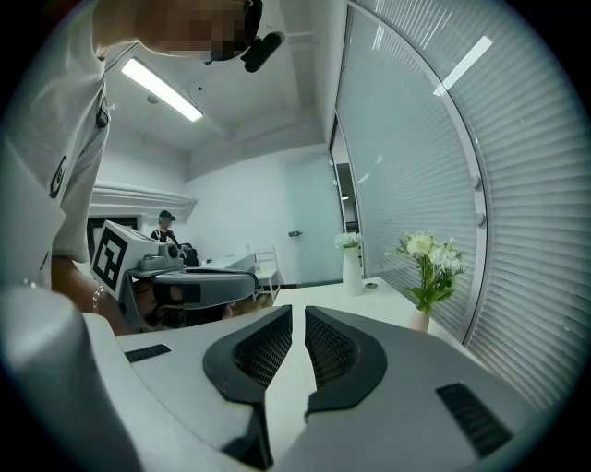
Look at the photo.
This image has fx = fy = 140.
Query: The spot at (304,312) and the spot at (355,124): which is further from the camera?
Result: The spot at (355,124).
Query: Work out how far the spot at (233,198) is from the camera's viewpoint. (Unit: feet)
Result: ~8.0 feet.
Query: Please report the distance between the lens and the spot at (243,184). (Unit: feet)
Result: ~7.9 feet.
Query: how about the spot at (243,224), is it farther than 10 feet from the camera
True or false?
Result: False.
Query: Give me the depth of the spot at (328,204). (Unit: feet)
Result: ~7.3 feet.
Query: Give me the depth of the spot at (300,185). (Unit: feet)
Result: ~7.4 feet.
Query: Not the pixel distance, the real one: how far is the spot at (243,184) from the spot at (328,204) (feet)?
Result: ~5.2 feet.
